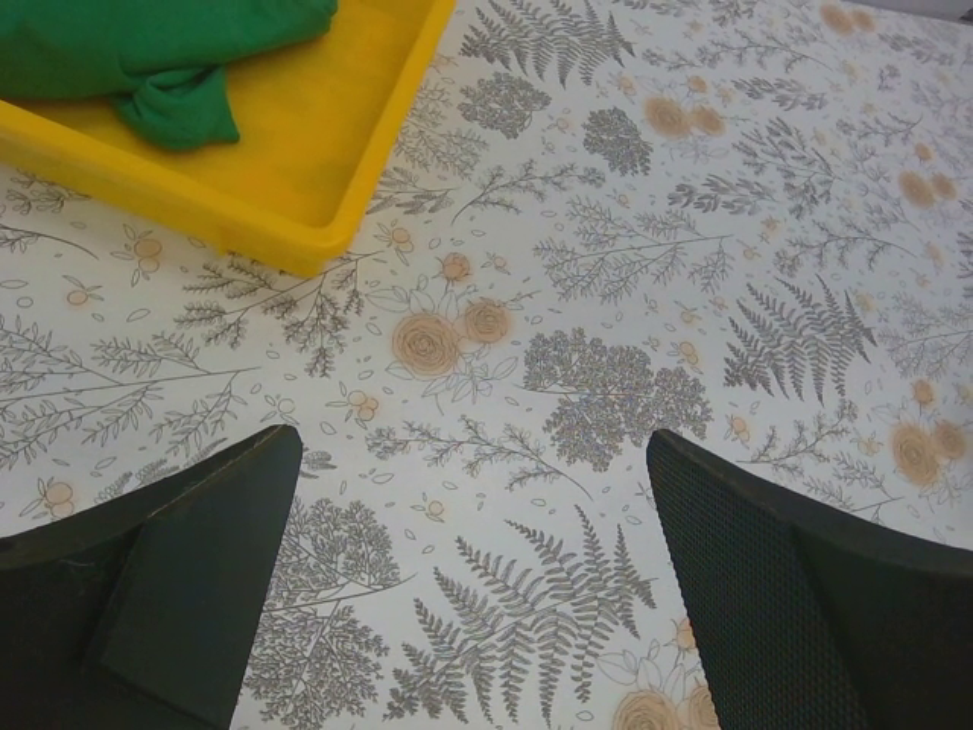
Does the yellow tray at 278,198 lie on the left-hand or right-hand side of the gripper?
Left!

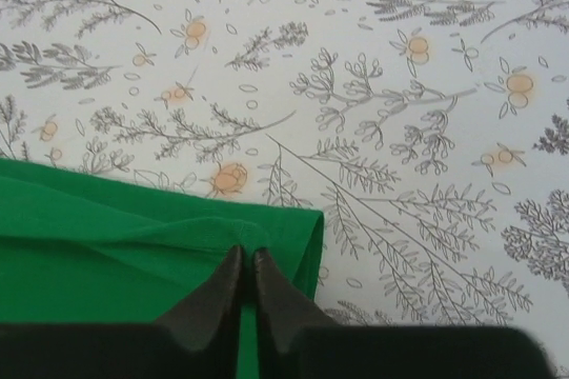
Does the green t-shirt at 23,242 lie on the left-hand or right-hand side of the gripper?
Left!

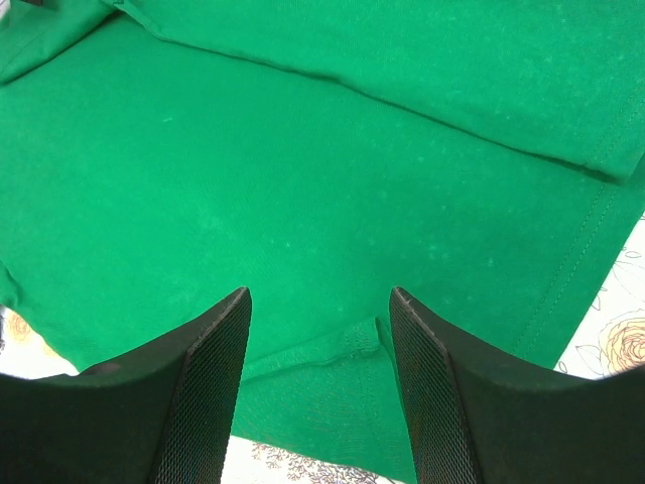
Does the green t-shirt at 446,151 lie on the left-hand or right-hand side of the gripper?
Right!

